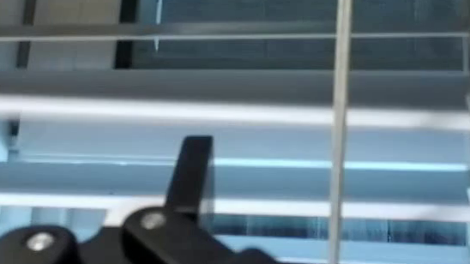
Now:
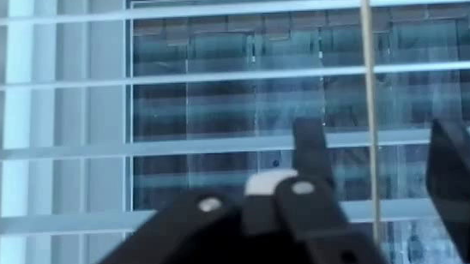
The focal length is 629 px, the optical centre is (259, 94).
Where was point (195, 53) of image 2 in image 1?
hidden
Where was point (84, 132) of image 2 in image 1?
out of view
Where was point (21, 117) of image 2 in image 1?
out of view
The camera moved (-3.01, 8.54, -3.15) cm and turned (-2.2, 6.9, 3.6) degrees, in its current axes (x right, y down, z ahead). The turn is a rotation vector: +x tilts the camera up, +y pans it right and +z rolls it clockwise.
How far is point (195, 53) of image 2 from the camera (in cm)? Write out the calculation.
In image 1: hidden, so can't triangulate
Depth ≈ 29.4 cm
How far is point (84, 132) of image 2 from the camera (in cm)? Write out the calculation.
In image 1: out of view, so can't triangulate
Depth ≈ 27.2 cm
